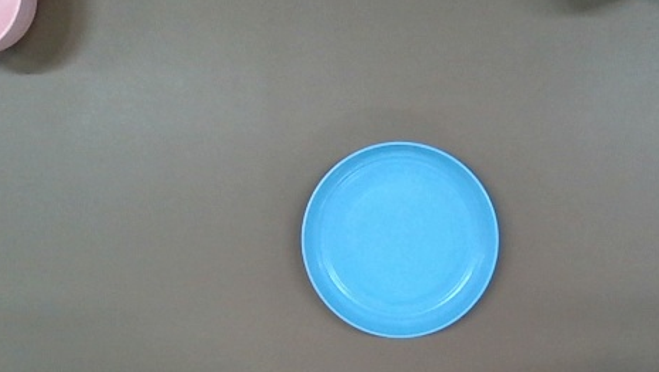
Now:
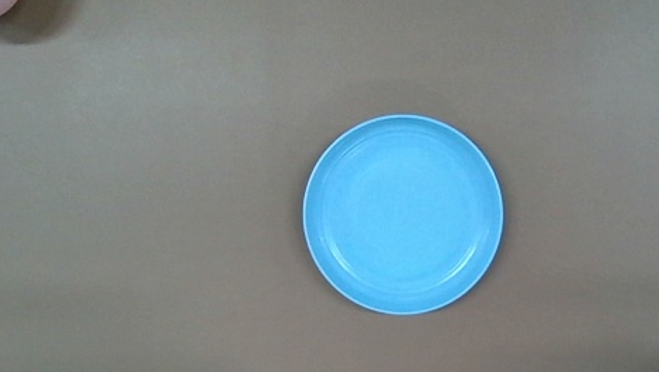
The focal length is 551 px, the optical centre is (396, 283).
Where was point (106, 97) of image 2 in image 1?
[110, 125]
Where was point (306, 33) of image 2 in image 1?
[306, 63]
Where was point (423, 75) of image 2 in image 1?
[419, 104]
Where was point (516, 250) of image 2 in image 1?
[512, 274]
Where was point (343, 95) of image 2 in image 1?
[341, 123]
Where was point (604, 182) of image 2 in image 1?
[597, 207]
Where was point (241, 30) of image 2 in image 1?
[242, 60]
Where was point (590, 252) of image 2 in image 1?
[585, 275]
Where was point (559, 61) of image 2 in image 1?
[551, 90]
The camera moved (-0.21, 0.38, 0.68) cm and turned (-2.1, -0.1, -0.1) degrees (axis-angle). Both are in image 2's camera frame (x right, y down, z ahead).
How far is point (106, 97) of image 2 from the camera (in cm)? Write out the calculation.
In image 1: (110, 125)
Lens distortion: small
Without the rotation = (110, 125) rotated by (2.1, 0.1, 0.1) degrees = (108, 103)
Parallax in y = 103 - 97 = 6 px, too small to triangulate
Estimated depth ≈ 54.3 cm
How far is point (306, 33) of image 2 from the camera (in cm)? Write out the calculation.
In image 1: (306, 63)
Lens distortion: small
Without the rotation = (306, 63) rotated by (2.1, 0.1, 0.1) degrees = (306, 39)
Parallax in y = 39 - 33 = 6 px, too small to triangulate
Estimated depth ≈ 52.6 cm
